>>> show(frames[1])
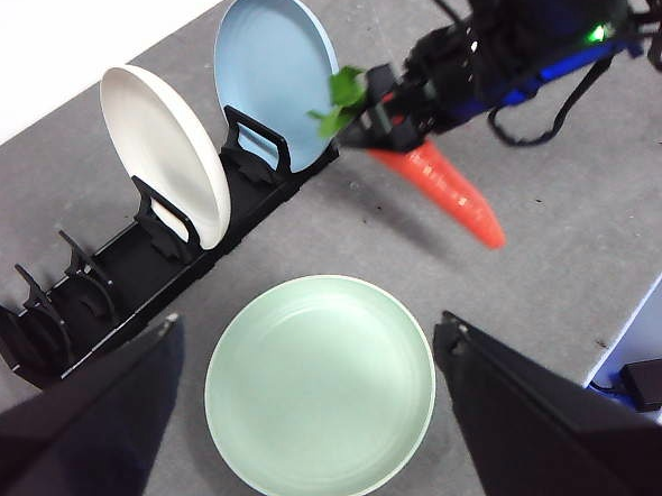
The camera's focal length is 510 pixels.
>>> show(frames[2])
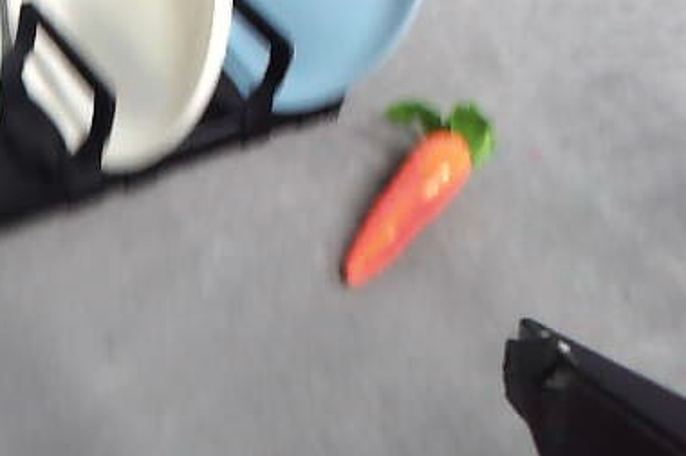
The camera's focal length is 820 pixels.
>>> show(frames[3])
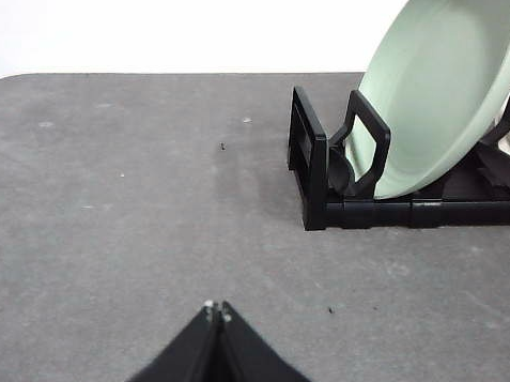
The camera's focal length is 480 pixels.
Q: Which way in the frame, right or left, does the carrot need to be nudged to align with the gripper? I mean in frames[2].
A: Left.
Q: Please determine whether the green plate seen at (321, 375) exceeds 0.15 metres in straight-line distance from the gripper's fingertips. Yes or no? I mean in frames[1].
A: Yes.
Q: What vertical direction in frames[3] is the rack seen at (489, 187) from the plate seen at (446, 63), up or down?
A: Down.
